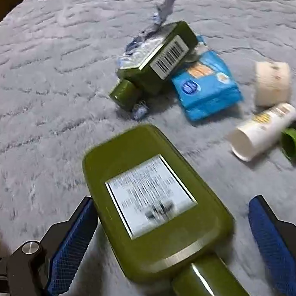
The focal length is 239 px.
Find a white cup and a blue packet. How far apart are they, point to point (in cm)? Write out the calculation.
White cup: pixel (273, 80), depth ≈ 14.8 cm
Blue packet: pixel (205, 87), depth ≈ 16.4 cm
Gap in the image plane ≈ 4.5 cm
Depth gap = 16.4 - 14.8 = 1.6 cm
Distance = √(gap in the image plane² + depth gap²) = √(4.5² + 1.6²) = 4.8 cm
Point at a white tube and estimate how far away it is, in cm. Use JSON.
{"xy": [261, 131], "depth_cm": 13.2}
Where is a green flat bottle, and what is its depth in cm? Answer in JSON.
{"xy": [159, 206], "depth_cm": 9.4}
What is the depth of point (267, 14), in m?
0.300
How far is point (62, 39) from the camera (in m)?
0.316
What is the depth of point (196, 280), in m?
0.075
